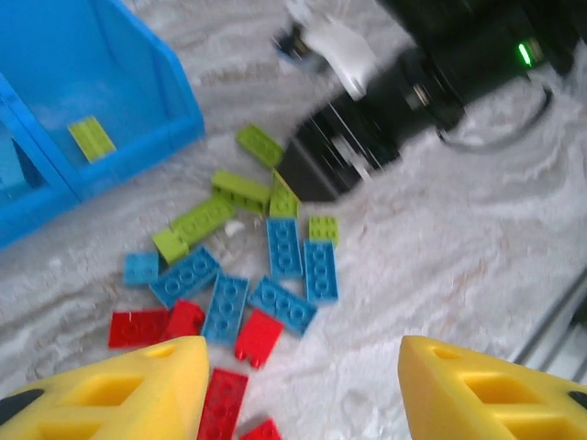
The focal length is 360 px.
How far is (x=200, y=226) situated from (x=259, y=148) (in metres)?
0.125

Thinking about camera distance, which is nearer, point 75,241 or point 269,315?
point 269,315

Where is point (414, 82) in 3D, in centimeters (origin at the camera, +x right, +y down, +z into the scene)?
(7.1, -8.4, 21.9)

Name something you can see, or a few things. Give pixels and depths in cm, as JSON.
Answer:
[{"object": "red bricks", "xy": [138, 327], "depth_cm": 31.6}]

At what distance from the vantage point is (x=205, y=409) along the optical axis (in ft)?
0.965

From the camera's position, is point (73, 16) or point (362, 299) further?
point (73, 16)

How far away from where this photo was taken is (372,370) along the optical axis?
1.131ft

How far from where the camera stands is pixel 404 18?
188mm

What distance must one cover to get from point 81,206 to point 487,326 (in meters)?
0.457

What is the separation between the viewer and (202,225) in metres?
0.384

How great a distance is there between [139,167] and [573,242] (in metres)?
0.529

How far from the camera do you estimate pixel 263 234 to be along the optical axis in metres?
0.401

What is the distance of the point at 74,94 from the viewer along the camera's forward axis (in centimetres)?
45.7

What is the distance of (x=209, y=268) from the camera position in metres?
0.357

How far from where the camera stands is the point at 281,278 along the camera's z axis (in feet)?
1.180

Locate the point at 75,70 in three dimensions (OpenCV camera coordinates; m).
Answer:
(-0.297, -0.201, 0.476)

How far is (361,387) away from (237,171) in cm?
27.3

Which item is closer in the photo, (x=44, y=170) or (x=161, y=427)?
(x=161, y=427)
